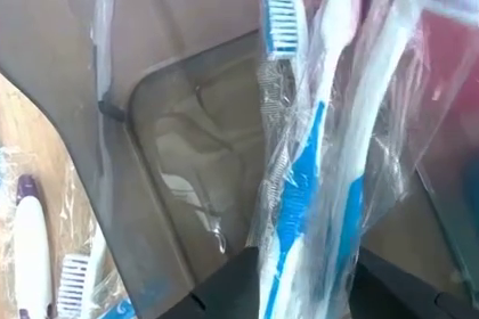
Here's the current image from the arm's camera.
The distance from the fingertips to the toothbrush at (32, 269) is 13.4 centimetres.
